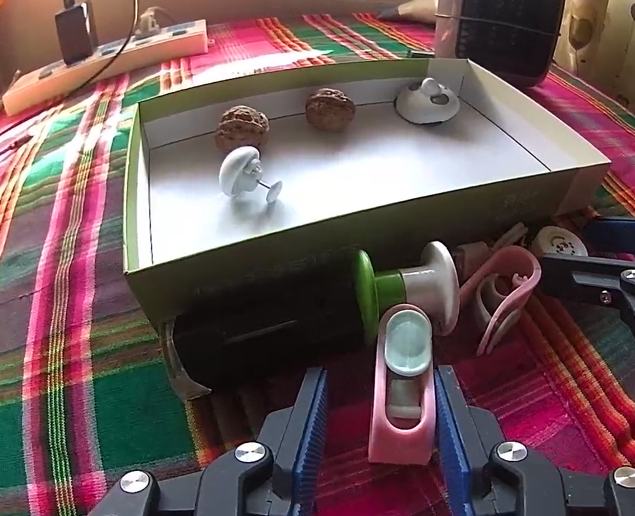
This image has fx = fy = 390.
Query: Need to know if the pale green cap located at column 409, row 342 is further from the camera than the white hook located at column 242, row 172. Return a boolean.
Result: False
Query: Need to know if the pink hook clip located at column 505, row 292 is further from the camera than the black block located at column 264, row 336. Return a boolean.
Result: True
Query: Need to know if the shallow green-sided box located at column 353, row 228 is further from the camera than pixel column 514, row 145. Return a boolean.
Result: False
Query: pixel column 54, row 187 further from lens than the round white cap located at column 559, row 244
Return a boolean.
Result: True
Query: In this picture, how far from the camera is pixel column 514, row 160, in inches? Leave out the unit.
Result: 8.7
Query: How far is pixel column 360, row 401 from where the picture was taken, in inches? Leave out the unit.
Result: 4.9
